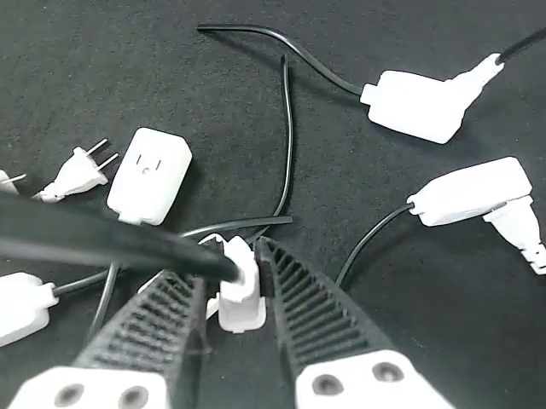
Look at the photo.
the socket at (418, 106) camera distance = 213 millimeters.
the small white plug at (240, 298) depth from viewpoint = 116 millimeters.
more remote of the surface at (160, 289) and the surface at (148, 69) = The surface at (148, 69).
